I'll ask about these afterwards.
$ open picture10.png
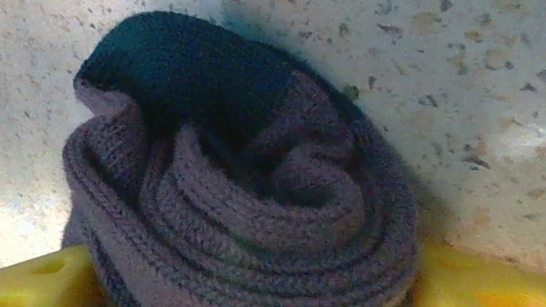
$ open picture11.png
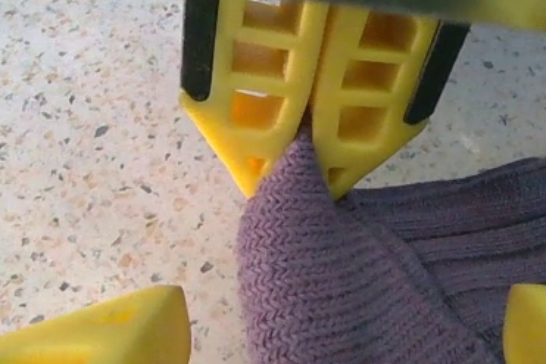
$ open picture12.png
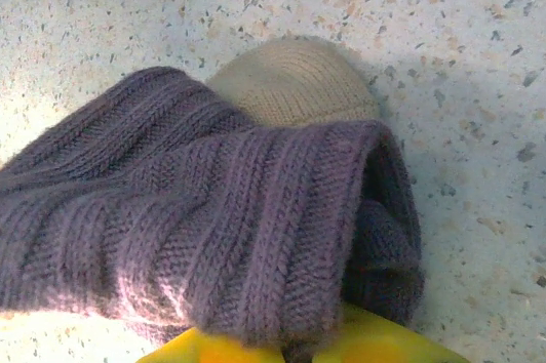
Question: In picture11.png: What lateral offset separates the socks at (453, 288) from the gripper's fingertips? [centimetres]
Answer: 2.8cm to the right

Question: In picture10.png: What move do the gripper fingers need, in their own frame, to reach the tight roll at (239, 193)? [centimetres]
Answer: 0.2cm to the left; 2.7cm up; 1.2cm back

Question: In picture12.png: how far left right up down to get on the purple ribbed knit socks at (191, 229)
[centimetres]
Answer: 1.9cm to the left; 3.2cm up

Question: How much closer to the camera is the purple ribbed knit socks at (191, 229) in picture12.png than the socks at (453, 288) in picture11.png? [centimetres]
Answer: 7.7cm

